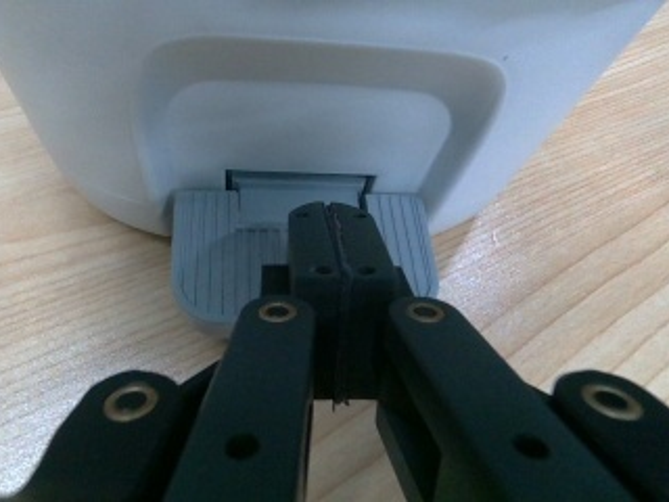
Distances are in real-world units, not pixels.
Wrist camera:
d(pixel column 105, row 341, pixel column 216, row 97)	3 inches.
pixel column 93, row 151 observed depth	4 inches.
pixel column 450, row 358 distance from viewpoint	3 inches.
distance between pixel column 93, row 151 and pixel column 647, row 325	7 inches.
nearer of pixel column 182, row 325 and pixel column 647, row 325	Pixel column 182, row 325.
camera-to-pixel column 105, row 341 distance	5 inches.
